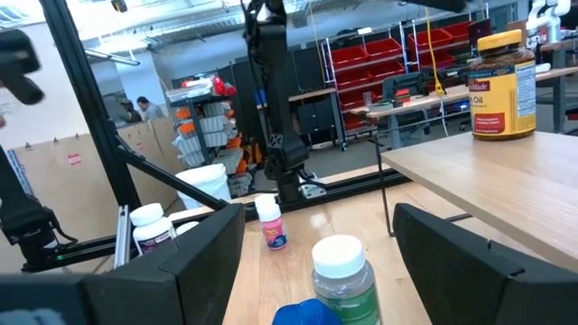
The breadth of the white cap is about 5.0 centimeters.
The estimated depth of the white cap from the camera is 26.7 centimeters.
